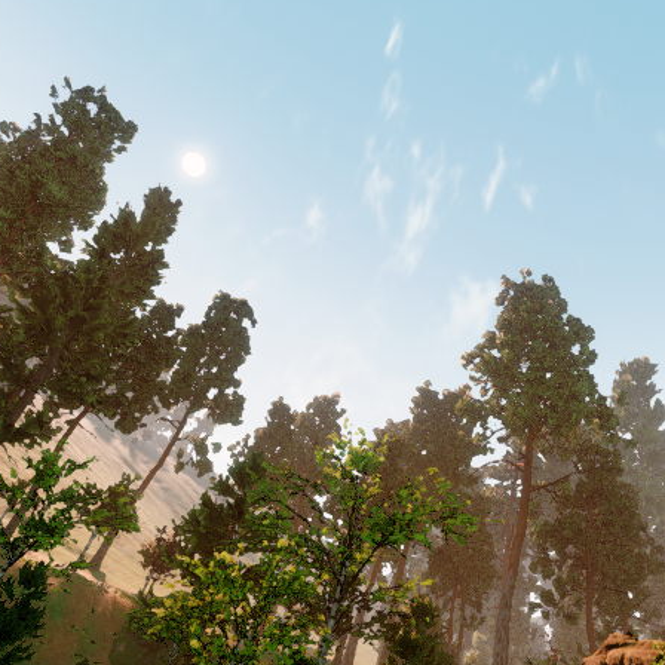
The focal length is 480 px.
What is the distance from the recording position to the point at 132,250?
4698 cm

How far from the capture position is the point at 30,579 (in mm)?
11951

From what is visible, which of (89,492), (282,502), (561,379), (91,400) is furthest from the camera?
(561,379)

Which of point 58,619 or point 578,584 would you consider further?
point 578,584

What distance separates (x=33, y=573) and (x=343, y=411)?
53.9m

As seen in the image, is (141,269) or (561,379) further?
(561,379)

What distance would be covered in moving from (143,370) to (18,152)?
19371 mm

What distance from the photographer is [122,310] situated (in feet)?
146

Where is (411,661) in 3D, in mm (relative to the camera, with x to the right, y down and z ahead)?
(3782, 15675, 21004)

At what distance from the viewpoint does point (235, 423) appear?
157 ft

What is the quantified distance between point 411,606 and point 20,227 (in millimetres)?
39370

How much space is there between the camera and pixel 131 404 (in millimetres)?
43545

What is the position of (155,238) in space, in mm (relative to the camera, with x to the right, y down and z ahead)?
(-16312, -8475, 47517)

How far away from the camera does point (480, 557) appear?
54987 millimetres

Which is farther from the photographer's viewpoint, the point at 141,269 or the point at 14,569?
the point at 141,269

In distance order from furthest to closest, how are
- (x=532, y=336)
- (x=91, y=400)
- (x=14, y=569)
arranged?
(x=532, y=336) > (x=91, y=400) > (x=14, y=569)

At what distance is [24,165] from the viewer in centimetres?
3937

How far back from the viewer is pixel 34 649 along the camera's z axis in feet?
82.2

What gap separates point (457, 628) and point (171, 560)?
59.5 m

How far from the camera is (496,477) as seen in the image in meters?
73.6

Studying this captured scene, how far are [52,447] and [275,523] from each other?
68.7m

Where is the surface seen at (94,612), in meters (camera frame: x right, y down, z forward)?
(-14.33, 17.16, 29.17)

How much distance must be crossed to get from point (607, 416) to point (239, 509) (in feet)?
137
